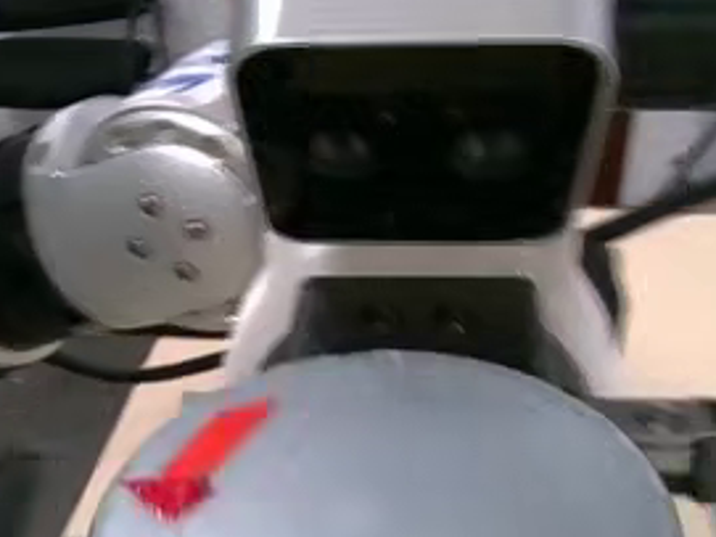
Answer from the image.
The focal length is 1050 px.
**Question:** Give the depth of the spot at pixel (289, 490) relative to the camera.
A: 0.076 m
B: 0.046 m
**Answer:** A

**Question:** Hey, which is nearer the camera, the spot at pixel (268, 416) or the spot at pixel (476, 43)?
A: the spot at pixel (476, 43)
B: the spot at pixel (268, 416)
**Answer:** B

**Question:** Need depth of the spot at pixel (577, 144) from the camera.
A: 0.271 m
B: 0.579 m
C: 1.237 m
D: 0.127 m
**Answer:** D

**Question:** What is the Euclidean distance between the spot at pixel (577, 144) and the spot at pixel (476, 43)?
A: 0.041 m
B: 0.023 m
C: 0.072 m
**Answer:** B

